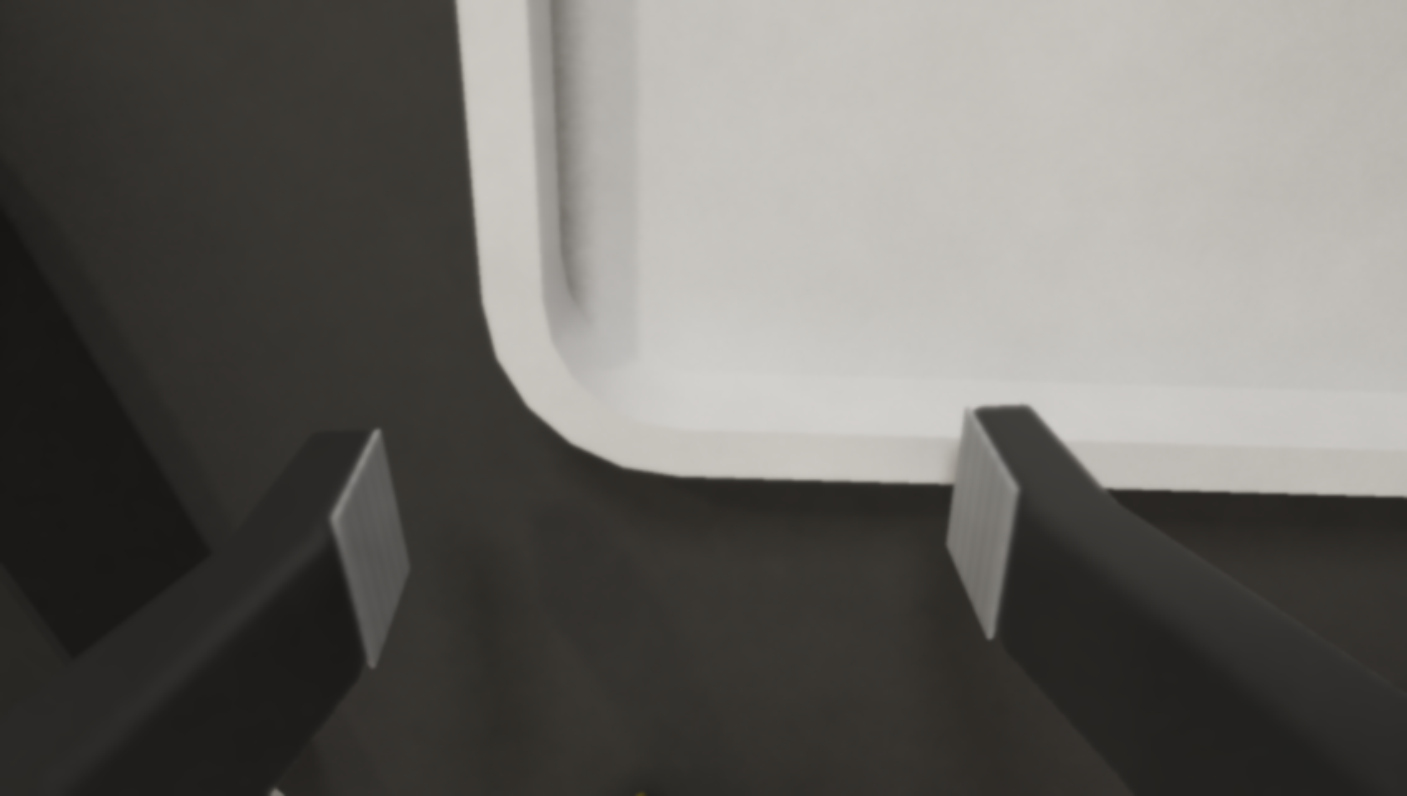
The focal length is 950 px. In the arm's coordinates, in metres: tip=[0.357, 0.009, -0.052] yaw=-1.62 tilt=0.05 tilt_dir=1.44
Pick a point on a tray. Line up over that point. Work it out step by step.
Tray: at (951, 232)
Spot straight below the gripper: (680, 445)
Offset right in the picture ≈ 0.037 m
Offset up in the picture ≈ 0.023 m
Picture right, in the arm's axes = (cos(yaw), sin(yaw)) = (cos(-1.62), sin(-1.62)) = (-0.049, -0.999)
Picture up, in the arm's axes = (-sin(yaw), cos(yaw)) = (0.999, -0.049)
Move = offset right * picture right + offset up * picture up = 0.037 * (-0.049, -0.999) + 0.023 * (0.999, -0.049) = (0.021, -0.038) m
Target = tip + move = (0.357, 0.009) + (0.021, -0.038) = (0.378, -0.029) m
Distance to move = sqrt(0.021^2 + (-0.038)^2) = 0.043 m
Lined up before the move (within 0.02 m)? 0.043 >= 0.02, so no
